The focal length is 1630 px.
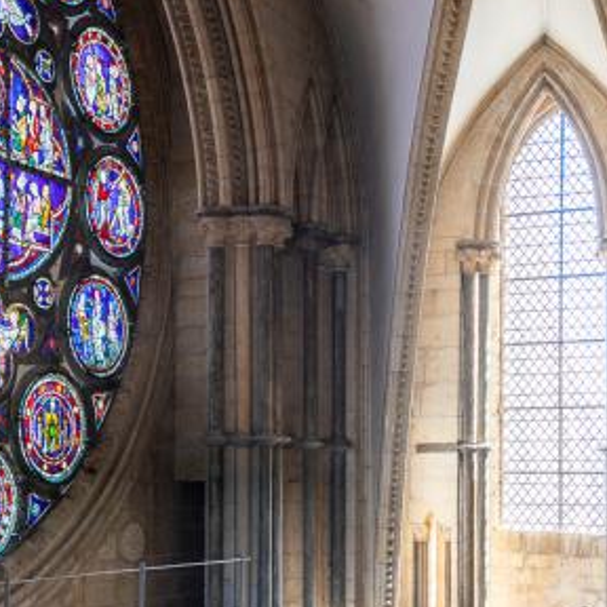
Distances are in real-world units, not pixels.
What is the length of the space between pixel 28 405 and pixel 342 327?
2.26m

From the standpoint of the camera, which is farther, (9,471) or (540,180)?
(540,180)

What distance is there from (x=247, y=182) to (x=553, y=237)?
2671mm

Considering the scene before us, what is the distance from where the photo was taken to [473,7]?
9675 millimetres

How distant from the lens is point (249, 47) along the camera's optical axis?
9.23 m

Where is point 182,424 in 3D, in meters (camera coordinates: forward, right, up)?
(9.87, -0.74, -0.74)

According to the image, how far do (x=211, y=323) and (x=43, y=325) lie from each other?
1.01m

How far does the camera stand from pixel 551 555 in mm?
10937

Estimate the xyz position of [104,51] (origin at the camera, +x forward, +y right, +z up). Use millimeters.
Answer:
(9584, -1174, 1483)

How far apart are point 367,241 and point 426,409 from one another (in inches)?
56.2

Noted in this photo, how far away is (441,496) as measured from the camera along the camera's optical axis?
10.9 meters

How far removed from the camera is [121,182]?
9.67 meters

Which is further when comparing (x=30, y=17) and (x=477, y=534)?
(x=477, y=534)

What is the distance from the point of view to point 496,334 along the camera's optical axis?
36.5 feet

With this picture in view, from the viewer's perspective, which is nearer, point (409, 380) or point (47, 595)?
point (47, 595)

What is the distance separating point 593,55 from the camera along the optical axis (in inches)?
411

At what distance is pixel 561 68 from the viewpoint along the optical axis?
10.7 meters

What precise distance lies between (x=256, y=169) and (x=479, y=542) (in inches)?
123

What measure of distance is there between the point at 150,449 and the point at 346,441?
1260 mm

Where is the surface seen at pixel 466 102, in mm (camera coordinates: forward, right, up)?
(10588, 1052, 1298)

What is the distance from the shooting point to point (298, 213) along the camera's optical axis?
31.9 feet
